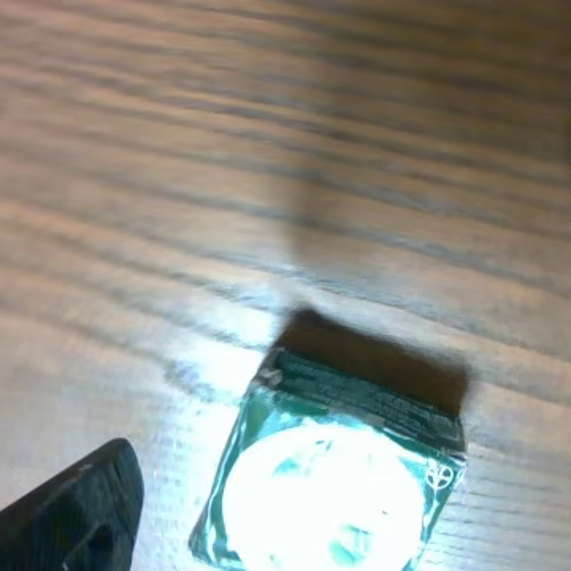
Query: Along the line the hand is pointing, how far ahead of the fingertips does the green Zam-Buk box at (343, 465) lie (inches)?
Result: around 1.2 in
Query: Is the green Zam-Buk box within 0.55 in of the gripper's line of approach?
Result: no
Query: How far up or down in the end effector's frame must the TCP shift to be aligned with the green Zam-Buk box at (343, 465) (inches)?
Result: down: 1.1 in
